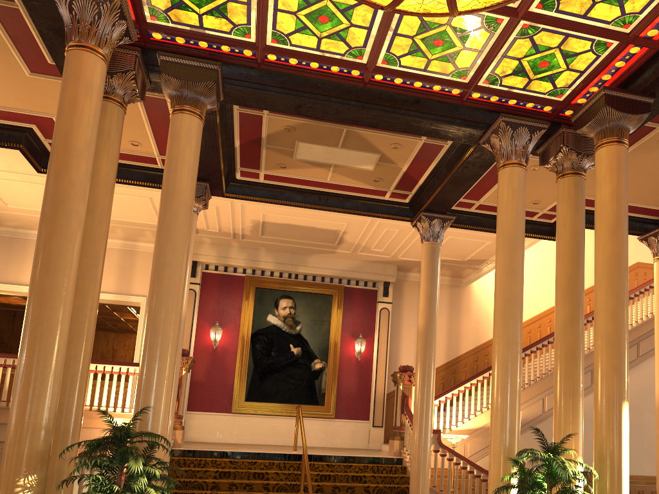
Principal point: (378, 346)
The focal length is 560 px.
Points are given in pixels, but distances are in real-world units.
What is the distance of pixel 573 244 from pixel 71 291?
5.59 metres

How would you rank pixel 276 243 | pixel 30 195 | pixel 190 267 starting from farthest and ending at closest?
pixel 276 243
pixel 30 195
pixel 190 267

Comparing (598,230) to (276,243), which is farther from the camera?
(276,243)

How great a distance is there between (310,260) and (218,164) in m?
5.71

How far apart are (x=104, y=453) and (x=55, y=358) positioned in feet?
13.8

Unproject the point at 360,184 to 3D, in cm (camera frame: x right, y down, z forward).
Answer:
(-26, -280, 969)

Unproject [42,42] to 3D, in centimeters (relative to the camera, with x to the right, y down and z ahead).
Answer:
(-381, -347, 637)

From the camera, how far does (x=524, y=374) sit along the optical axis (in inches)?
556

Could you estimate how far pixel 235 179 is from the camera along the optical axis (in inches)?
381

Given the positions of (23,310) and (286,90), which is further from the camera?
(23,310)

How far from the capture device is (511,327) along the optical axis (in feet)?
21.7

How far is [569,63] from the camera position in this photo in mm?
6269

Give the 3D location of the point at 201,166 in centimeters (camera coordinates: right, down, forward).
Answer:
(-270, -277, 863)

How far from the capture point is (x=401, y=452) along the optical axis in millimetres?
10518

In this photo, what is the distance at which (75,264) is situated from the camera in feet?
16.4

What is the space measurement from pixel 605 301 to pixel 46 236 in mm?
5531

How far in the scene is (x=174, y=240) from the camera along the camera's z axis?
590 cm

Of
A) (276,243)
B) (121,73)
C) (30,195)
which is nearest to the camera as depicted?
(121,73)

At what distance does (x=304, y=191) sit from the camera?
9.95m

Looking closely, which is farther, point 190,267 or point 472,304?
point 472,304

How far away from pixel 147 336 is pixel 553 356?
1148 cm

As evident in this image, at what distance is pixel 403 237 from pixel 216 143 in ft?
18.0

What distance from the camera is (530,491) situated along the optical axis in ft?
19.2
